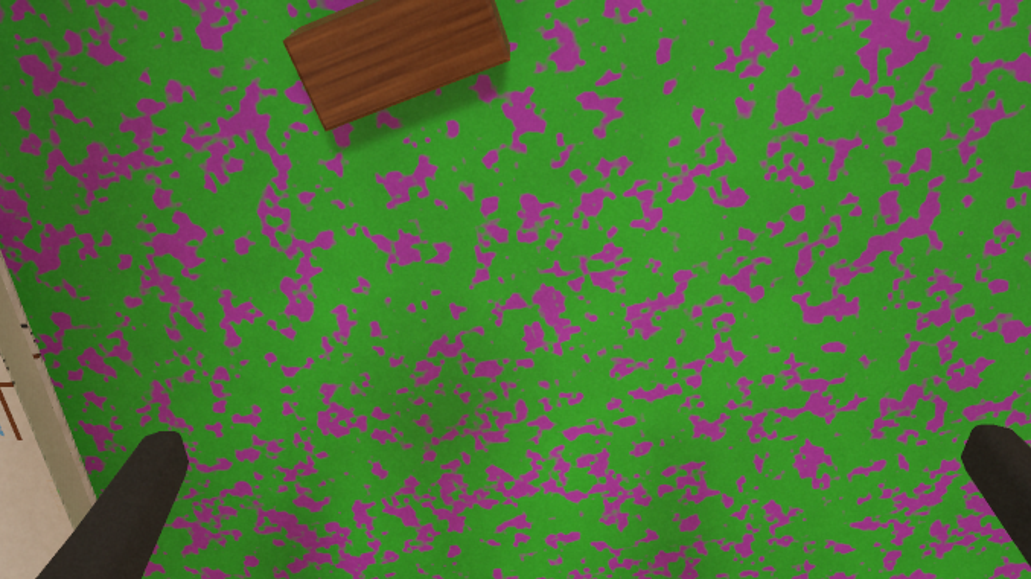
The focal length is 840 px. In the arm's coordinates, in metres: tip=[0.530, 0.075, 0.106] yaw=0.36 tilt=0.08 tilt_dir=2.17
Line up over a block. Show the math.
Block: pixel (393, 52)
Spot straight below the gripper: (540, 145)
Error right in the picture ≈ -0.035 m
Error up in the picture ≈ 0.027 m
Picture right, in the arm's axes = (cos(yaw), sin(yaw)) = (cos(0.36), sin(0.36)) = (0.936, 0.352)
Picture up, in the arm's axes = (-sin(yaw), cos(yaw)) = (-0.352, 0.936)
Move = error right · picture right + error up · picture up = -0.035 · (0.936, 0.352) + 0.027 · (-0.352, 0.936) = (-0.042, 0.013) m
Goal = tip + move = (0.530, 0.075) + (-0.042, 0.013) = (0.488, 0.088) m
Distance to move = √((-0.042)² + 0.013²) = 0.044 m
Already lined up (within 0.02 m)? 0.044 ≥ 0.02, so no
